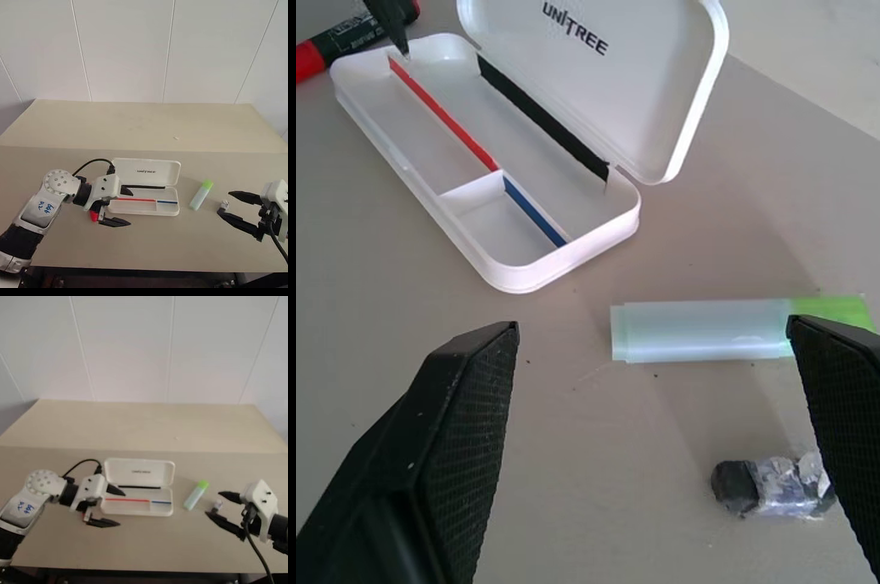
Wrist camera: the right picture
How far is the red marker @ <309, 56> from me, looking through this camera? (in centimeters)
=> around 29.4 cm
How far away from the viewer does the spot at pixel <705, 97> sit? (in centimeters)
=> around 18.8 cm
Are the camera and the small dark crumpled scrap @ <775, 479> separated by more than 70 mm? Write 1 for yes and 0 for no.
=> 1
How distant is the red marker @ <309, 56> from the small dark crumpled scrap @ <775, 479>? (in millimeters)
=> around 336 mm
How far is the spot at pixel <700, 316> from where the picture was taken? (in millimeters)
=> around 196 mm
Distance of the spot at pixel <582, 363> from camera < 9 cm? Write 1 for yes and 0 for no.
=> 0
